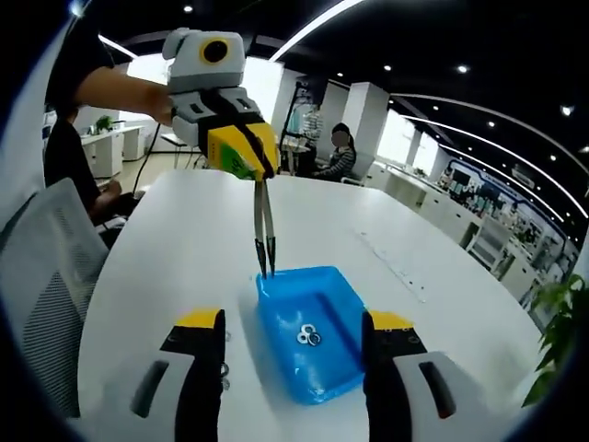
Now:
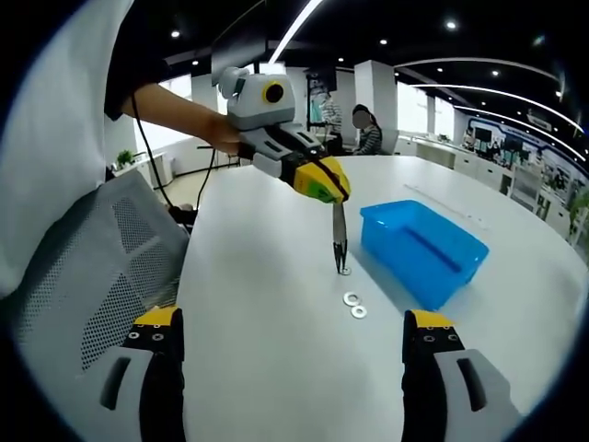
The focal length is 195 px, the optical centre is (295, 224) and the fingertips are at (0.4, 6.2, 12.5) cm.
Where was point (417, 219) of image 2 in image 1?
[332, 288]
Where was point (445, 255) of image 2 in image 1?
[351, 337]
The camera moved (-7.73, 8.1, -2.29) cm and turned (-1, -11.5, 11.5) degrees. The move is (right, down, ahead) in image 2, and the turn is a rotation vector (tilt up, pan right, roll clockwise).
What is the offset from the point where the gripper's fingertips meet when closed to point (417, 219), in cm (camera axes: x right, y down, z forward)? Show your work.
Same point in image 1: (332, 288)
Lens distortion: too large to triangulate
Depth by eye ≈ 28.0 cm
Right of the camera ≈ 20.4 cm
Down from the camera ≈ -0.9 cm
Offset = (right, down, depth) - fingertips = (20.4, -0.9, 28.0) - (0.4, 6.2, 12.5) = (20.0, -7.1, 15.5) cm
If I closed now, would that point be between the fingertips? no
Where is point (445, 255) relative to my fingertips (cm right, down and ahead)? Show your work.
Same point in image 1: (351, 337)
Lens distortion: too large to triangulate
Depth by eye ≈ 22.3 cm
Right of the camera ≈ 22.3 cm
Down from the camera ≈ 4.6 cm
Offset = (right, down, depth) - fingertips = (22.3, 4.6, 22.3) - (0.4, 6.2, 12.5) = (21.9, -1.6, 9.8) cm
If I closed now, would that point be between the fingertips? no
